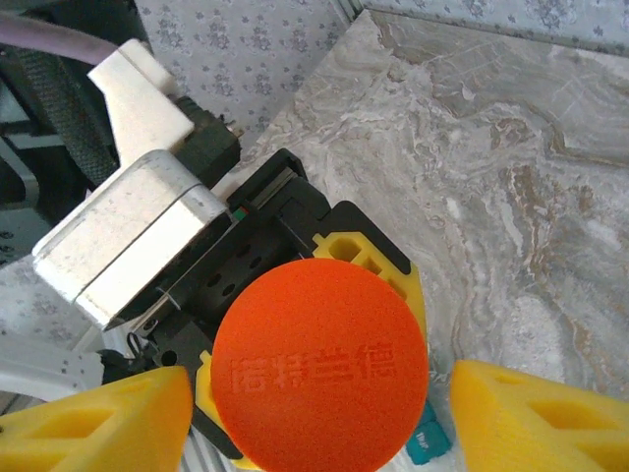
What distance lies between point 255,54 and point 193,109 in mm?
729

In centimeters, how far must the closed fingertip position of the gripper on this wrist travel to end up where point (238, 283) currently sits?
7.2

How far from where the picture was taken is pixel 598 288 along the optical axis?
367 mm

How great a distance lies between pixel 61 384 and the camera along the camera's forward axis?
47.7 centimetres

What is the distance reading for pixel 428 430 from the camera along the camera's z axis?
14.80 inches

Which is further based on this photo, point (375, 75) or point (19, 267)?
point (19, 267)

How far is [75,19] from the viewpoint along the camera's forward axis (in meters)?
0.13

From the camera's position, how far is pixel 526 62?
510mm

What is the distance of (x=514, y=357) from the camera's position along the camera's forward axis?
15.07 inches

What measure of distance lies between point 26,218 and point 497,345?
0.41m

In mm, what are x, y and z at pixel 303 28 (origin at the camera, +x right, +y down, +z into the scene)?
(-26, -426, 779)

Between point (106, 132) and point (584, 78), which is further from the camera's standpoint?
point (584, 78)

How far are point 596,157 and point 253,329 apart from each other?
1.546 feet

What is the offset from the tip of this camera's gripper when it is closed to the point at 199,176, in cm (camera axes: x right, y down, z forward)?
(-3.2, -5.1, 0.8)

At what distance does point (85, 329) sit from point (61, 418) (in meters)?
0.92

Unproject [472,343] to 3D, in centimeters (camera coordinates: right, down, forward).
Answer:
(16.8, 11.5, 40.9)

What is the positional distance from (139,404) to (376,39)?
754 mm

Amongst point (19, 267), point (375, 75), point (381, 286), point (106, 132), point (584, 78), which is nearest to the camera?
point (381, 286)

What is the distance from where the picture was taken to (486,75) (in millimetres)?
537

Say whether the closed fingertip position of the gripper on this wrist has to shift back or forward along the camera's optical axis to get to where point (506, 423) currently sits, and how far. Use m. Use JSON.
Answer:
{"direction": "back", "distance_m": 0.026}

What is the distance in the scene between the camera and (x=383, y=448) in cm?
7.9

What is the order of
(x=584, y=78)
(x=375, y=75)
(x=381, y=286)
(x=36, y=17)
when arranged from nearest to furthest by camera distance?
(x=381, y=286)
(x=36, y=17)
(x=584, y=78)
(x=375, y=75)

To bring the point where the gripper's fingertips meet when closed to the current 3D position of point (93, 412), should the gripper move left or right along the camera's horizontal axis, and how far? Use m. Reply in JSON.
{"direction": "left", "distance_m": 0.043}

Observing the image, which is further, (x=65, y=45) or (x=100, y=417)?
(x=65, y=45)

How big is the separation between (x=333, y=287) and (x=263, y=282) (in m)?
0.02

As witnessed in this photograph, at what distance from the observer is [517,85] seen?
0.50 meters

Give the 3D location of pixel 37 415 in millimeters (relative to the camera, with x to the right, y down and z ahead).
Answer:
(-50, 32, 68)
